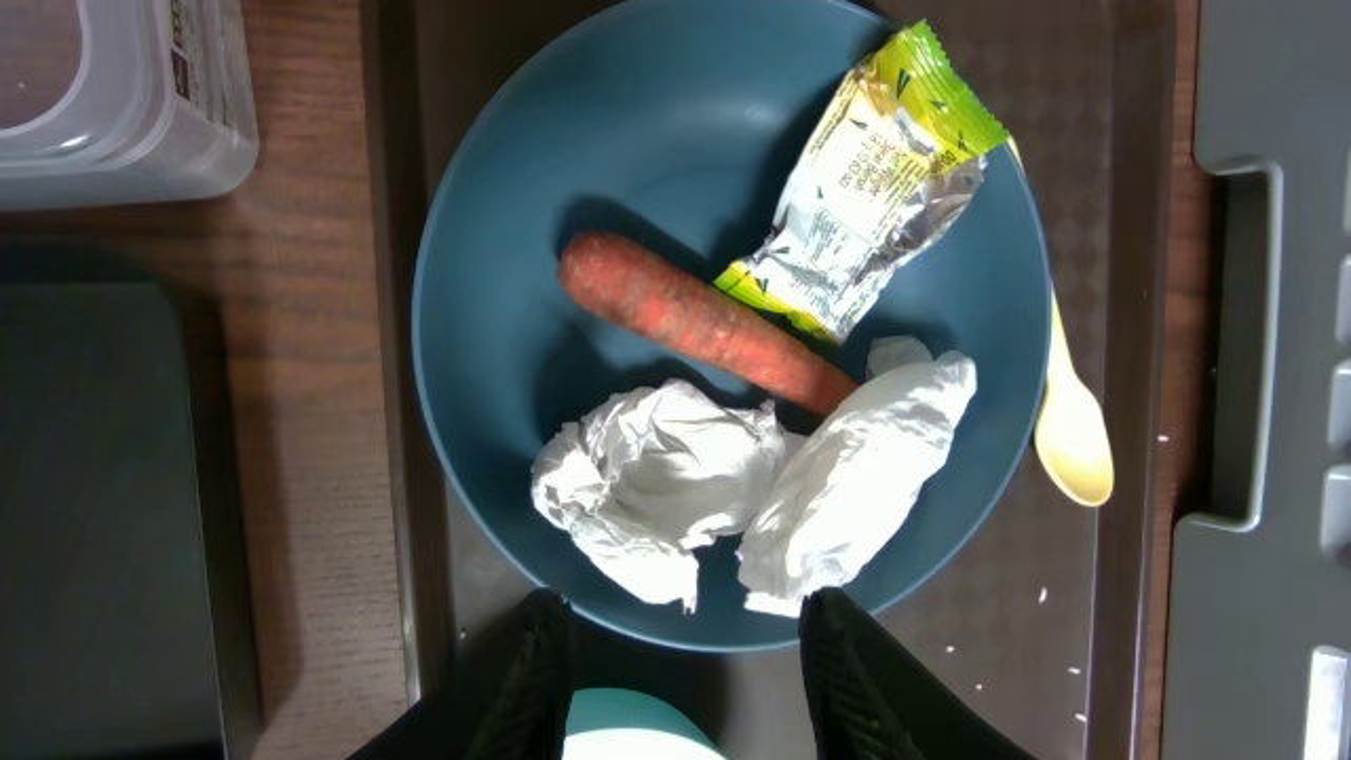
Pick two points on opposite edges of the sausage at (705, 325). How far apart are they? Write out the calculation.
Real size ≈ 2.3 cm
Endpoints: (691, 356), (722, 293)
Size in the image = sqrt((722 - 691)^2 + (356 - 293)^2) = 70 px
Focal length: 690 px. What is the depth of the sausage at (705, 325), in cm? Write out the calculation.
Distance = focal length * real size / size in the image = 690 * 2.3 / 70 = 22.7 cm
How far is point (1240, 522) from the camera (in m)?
0.283
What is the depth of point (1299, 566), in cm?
26.4
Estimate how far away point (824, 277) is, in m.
0.238
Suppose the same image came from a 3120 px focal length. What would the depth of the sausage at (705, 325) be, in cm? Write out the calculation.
Distance = focal length * real size / size in the image = 3120 * 2.3 / 70 = 102.5 cm
